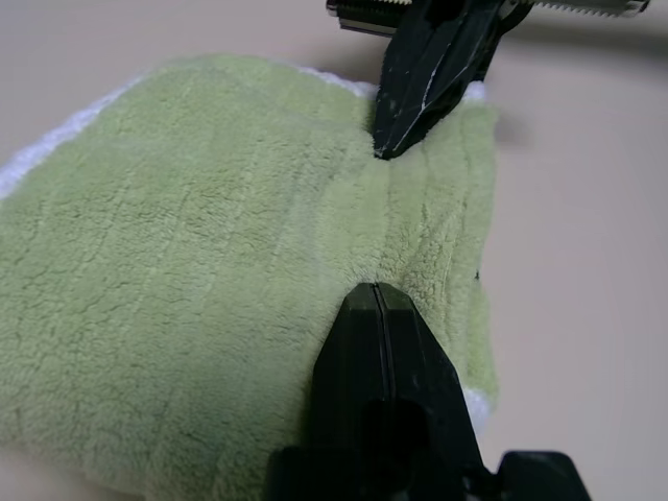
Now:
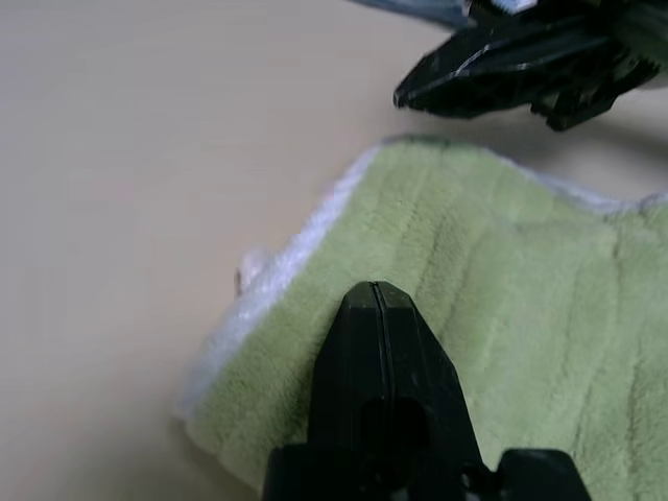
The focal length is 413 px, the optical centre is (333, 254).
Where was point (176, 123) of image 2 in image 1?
out of view
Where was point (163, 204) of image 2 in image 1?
out of view
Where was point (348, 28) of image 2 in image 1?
out of view
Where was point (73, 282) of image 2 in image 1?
out of view
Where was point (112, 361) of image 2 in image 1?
out of view
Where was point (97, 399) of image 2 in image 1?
out of view
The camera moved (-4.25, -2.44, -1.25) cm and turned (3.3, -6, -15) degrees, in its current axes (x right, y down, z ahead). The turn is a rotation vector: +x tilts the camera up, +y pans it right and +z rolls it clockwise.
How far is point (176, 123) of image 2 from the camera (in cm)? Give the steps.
Same point in image 1: out of view, so can't triangulate
Depth ≈ 19.6 cm
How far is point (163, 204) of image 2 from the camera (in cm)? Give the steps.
Same point in image 1: out of view, so can't triangulate
Depth ≈ 16.6 cm
